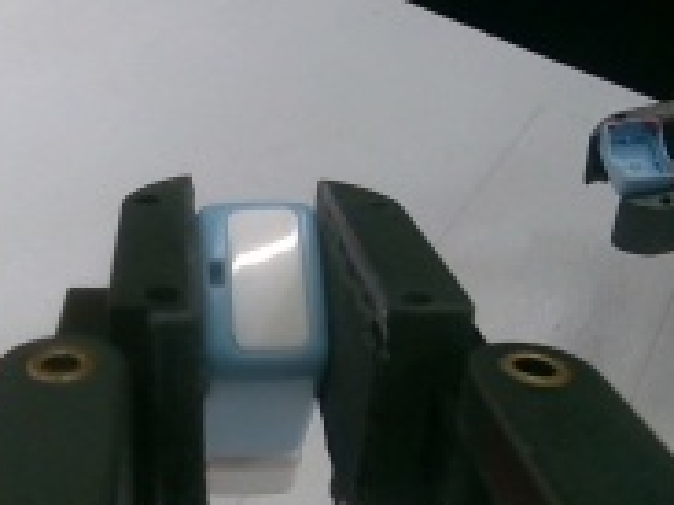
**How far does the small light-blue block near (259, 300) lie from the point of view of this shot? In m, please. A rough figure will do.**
It's 0.10 m away.

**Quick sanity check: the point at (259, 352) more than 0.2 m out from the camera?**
No.

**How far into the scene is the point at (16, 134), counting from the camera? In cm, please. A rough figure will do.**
34 cm, roughly.

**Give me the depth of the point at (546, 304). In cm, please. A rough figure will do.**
About 34 cm.

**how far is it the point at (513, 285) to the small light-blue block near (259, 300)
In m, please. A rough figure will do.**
The distance is about 0.26 m.

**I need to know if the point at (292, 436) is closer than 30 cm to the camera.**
Yes.

